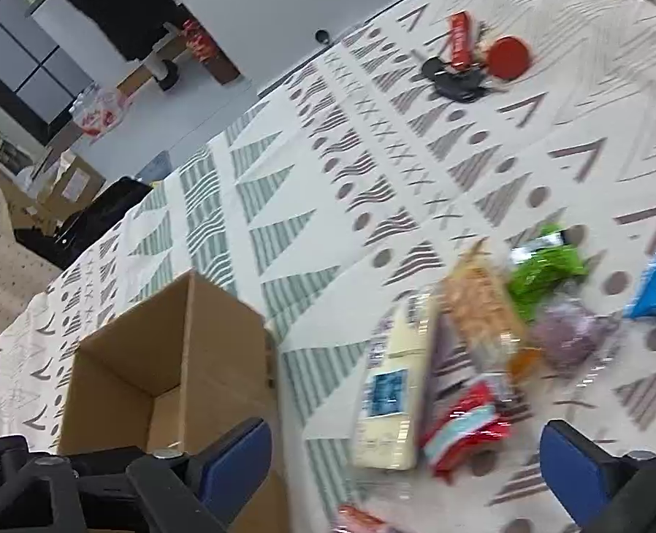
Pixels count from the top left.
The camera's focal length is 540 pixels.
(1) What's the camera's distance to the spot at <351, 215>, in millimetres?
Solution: Approximately 464 mm.
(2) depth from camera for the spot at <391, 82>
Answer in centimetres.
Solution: Looks like 54.6 cm.
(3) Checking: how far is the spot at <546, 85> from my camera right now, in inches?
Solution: Roughly 16.7 in from the viewpoint.
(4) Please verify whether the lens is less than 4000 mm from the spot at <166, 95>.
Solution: Yep
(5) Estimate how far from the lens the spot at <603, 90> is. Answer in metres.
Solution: Looks like 0.374 m.
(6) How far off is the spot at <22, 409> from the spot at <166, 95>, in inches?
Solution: My estimate is 77.3 in.
